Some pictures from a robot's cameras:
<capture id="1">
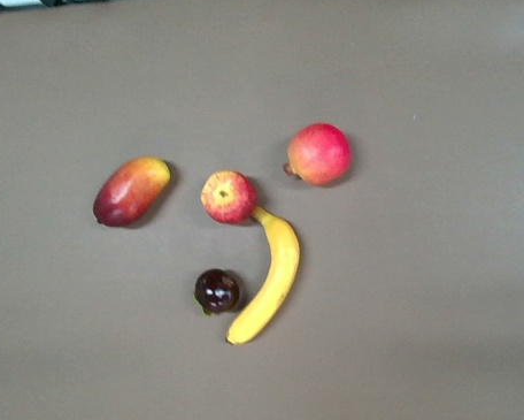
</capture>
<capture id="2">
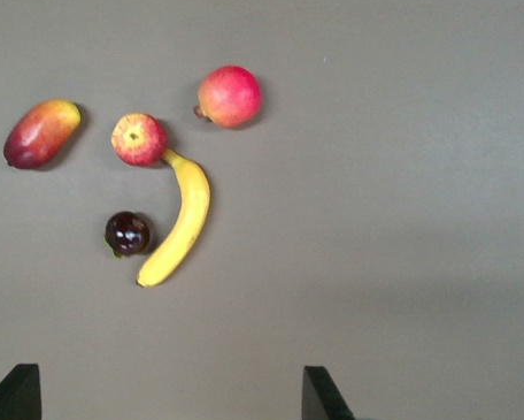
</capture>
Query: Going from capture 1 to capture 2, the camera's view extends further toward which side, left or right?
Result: Right
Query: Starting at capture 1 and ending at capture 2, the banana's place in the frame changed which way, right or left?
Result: Left
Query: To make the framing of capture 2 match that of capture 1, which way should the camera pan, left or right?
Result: Left
